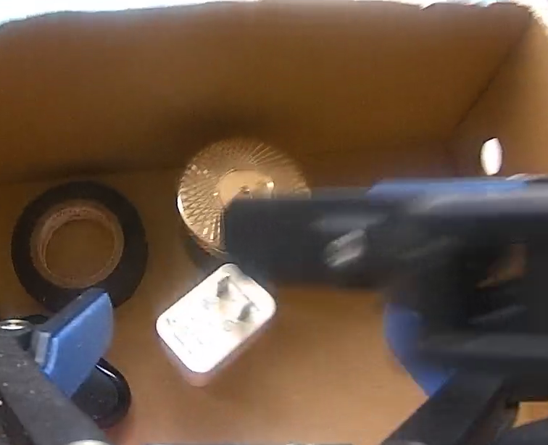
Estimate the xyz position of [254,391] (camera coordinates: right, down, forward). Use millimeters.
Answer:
(-8, 79, 244)

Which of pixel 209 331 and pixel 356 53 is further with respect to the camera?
pixel 356 53

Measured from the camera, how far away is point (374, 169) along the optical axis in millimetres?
303

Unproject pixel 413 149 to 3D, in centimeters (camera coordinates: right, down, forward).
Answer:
(8.3, -4.2, 31.2)

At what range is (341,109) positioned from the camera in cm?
27.0

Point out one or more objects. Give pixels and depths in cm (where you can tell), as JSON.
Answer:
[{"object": "black tape roll", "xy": [79, 240], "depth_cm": 25.0}, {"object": "white plug adapter", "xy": [215, 326], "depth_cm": 20.6}, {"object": "open cardboard box", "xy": [70, 83], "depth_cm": 21.4}, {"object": "gold ribbed round lid", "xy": [237, 185]}]

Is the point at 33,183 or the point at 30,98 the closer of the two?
the point at 30,98

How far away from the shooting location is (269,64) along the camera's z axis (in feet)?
0.756

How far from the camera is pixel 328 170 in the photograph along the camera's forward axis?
298 millimetres

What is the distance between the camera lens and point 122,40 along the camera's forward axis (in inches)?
7.82

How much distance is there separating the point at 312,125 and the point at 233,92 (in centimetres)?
5.2

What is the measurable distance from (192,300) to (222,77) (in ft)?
0.320

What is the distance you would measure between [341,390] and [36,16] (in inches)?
8.32

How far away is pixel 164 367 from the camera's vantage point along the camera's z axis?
9.48 inches

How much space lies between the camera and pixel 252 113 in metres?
0.258

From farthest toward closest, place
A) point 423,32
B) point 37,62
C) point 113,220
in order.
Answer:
point 113,220 → point 423,32 → point 37,62

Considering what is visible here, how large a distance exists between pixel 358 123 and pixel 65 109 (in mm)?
150

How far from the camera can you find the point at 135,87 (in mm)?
225
